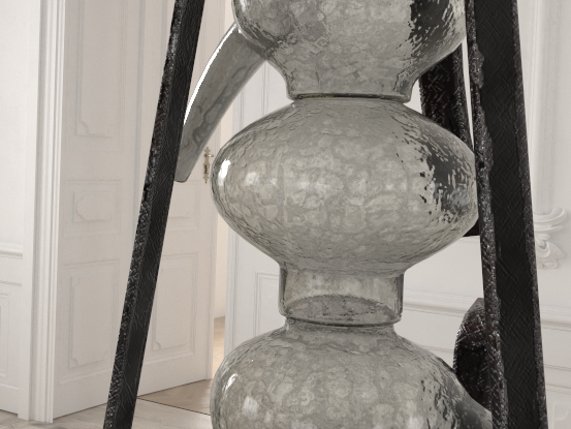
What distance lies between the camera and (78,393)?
4.38 metres

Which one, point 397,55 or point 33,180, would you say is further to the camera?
point 33,180

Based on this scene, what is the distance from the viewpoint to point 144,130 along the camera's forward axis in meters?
4.63

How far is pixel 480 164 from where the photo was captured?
29 centimetres

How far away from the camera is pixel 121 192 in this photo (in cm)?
456

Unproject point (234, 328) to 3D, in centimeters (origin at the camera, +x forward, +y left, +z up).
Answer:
(433, 24, -54)

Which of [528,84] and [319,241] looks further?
[528,84]

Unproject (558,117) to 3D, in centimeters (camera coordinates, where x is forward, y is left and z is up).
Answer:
(300, -87, 31)

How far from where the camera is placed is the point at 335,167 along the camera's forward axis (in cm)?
31

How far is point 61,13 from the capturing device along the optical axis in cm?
408

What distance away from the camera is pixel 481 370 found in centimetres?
44

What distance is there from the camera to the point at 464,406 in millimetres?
347

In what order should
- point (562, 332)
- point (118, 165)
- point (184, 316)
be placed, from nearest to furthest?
point (562, 332)
point (118, 165)
point (184, 316)

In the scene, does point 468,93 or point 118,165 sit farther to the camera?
point 118,165

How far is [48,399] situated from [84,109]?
53.8 inches

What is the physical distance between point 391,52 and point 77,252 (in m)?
4.12

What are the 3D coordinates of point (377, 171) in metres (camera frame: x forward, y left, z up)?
(0.31, -0.03, 0.01)

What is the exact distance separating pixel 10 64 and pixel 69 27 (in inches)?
14.2

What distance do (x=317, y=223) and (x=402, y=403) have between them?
0.07 m

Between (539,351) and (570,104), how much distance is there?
9.30 ft

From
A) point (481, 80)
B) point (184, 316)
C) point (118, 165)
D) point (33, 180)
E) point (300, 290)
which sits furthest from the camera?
point (184, 316)

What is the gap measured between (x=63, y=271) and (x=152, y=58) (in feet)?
3.93

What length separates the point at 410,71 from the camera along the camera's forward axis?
0.35 metres
